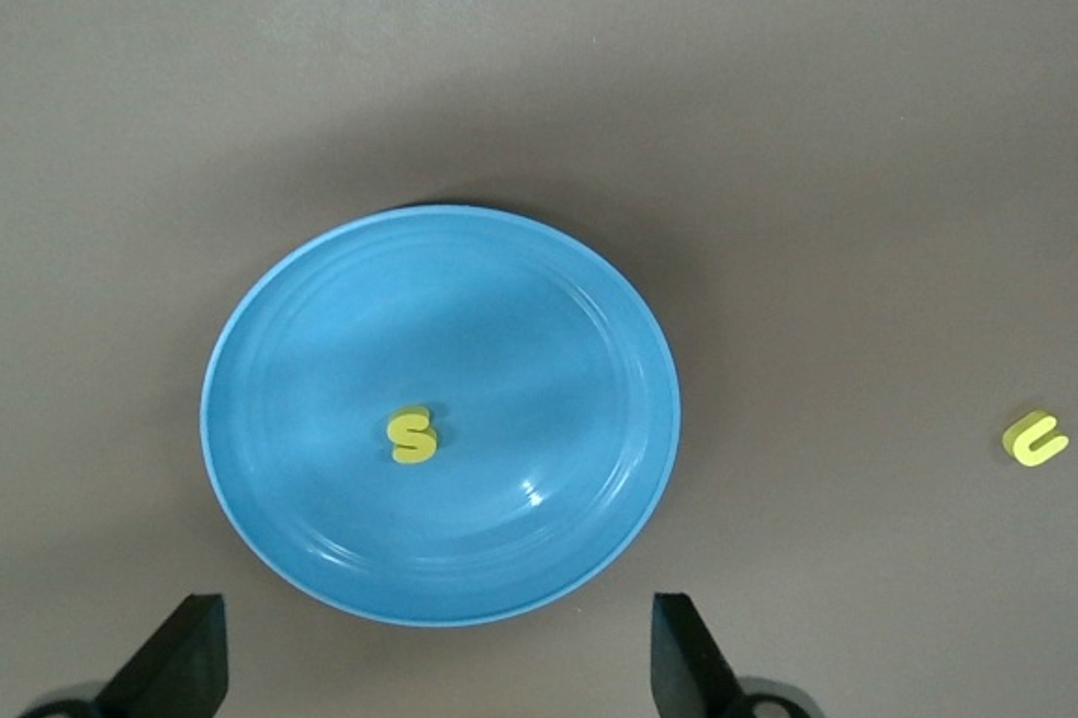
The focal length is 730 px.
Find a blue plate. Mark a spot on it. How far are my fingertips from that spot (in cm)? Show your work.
Where the fingertips would meet: at (441, 609), depth ~ 16.4 cm
Blue plate: at (470, 314), depth ~ 29.8 cm
Forward = object depth - fingertip depth = 29.8 - 16.4 = 13.4 cm
Right of the fingertips ~ 0.4 cm
Down from the fingertips ~ -7.1 cm
Distance = sqrt(forward**2 + right**2 + down**2) = sqrt(13.4**2 + 0.4**2 + (-7.1)**2) = 15.2 cm
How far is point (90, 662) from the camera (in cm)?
36.0
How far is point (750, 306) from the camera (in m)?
0.314
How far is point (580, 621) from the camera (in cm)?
37.2
